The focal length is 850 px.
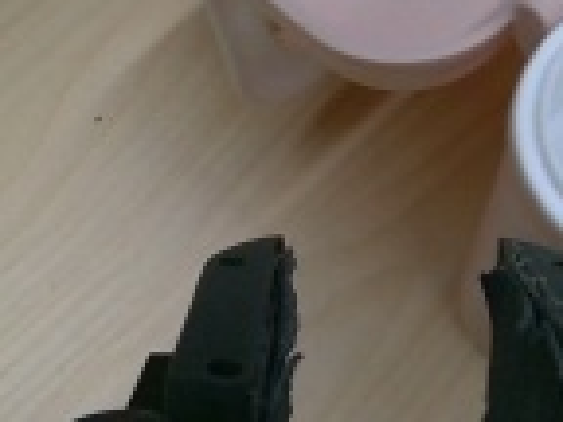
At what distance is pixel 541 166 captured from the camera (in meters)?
0.141

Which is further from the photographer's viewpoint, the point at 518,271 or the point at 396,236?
the point at 396,236

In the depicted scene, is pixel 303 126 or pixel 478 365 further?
pixel 303 126

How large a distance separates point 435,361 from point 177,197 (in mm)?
100

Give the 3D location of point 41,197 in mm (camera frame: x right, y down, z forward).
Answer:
(-80, -4, 290)

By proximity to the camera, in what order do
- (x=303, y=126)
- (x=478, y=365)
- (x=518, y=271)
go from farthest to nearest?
1. (x=303, y=126)
2. (x=478, y=365)
3. (x=518, y=271)

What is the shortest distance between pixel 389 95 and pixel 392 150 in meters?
0.021

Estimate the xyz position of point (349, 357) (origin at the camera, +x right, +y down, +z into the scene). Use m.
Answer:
(0.022, 0.046, 0.262)

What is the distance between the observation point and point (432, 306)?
26.5cm

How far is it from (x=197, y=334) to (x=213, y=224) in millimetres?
196

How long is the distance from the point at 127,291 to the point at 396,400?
0.093 m

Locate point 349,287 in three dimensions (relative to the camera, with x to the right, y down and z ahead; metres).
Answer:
(0.022, 0.025, 0.270)

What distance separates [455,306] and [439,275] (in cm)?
1.1

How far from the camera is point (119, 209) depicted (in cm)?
28.6

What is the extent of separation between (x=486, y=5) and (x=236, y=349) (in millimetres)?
113

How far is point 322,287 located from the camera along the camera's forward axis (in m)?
0.271

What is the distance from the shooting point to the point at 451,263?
270 mm

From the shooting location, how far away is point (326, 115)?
292 mm

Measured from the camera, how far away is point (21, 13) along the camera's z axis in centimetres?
31.7

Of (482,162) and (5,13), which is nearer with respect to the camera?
(482,162)

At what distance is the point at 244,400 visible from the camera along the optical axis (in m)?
0.077

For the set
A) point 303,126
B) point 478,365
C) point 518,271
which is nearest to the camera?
point 518,271

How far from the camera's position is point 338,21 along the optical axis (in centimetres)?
17.5
